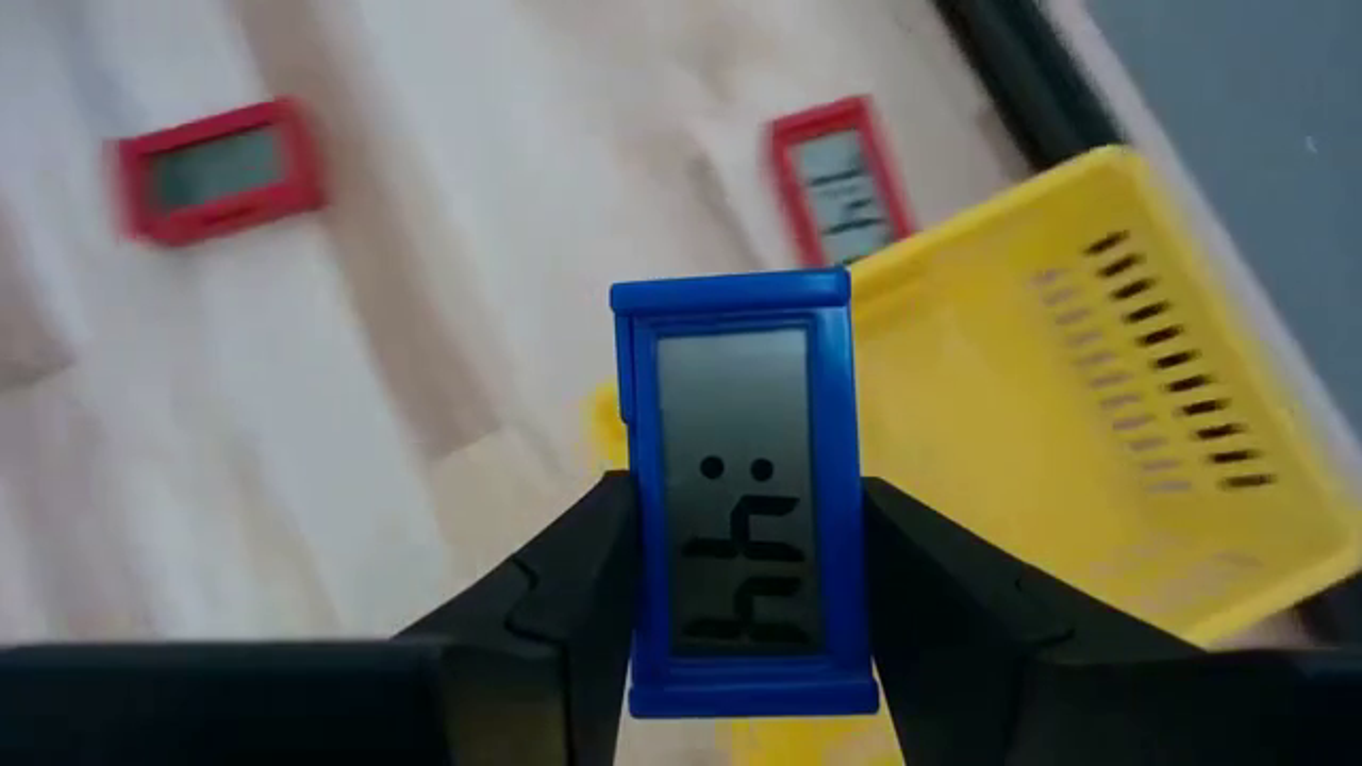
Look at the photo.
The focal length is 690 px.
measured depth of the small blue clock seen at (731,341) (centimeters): 9.7
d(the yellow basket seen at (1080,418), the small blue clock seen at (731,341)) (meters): 0.167
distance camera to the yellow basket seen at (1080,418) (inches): 8.4
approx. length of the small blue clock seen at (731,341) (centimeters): 5.9
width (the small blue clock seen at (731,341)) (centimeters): 3.0
